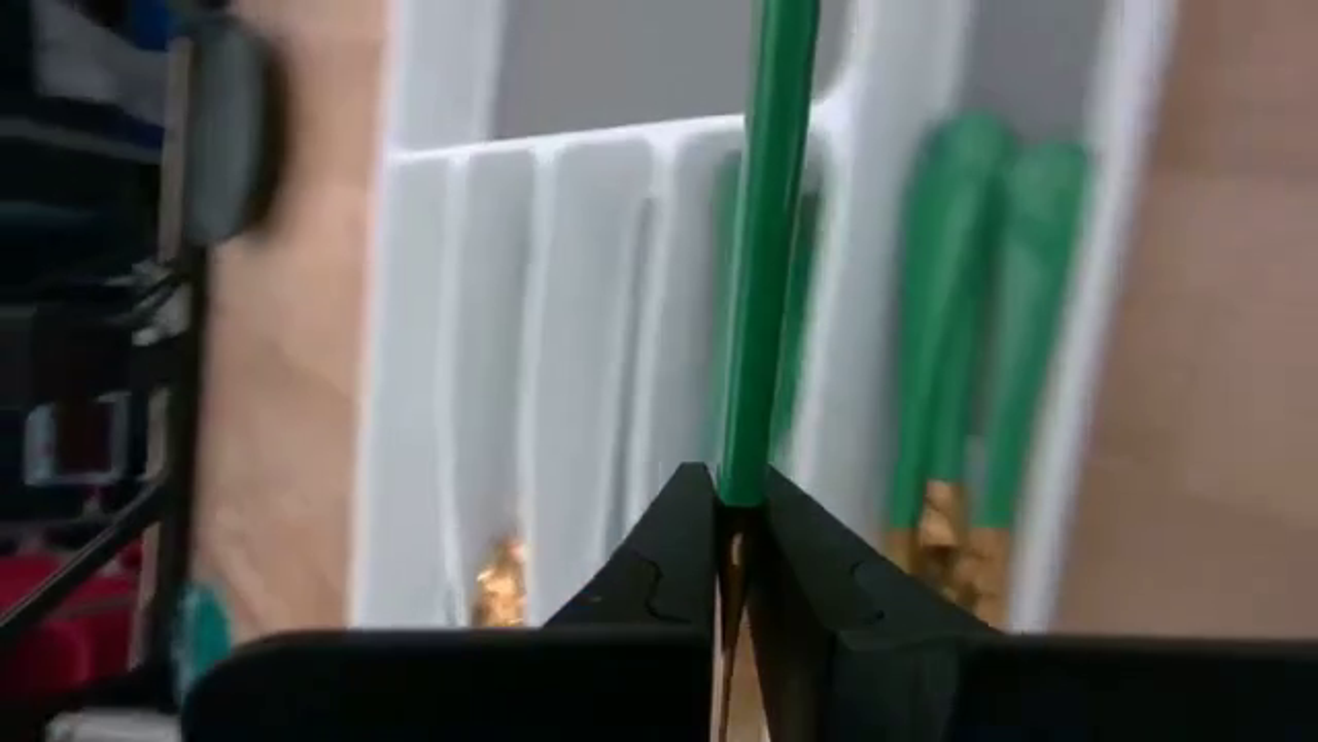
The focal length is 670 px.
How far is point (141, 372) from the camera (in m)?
0.651
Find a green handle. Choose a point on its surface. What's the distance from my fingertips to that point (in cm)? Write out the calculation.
Where the fingertips would meet: pixel (726, 488), depth ≈ 10.9 cm
Green handle: pixel (1051, 172), depth ≈ 16.2 cm
Forward = object depth - fingertip depth = 16.2 - 10.9 = 5.3 cm
Right of the fingertips ≈ 8.5 cm
Down from the fingertips ≈ -6.8 cm
Total distance = √(forward² + right² + down²) = √(5.3² + 8.5² + (-6.8)²) = 12.1 cm
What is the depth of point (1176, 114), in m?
0.154
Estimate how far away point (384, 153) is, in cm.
31.7
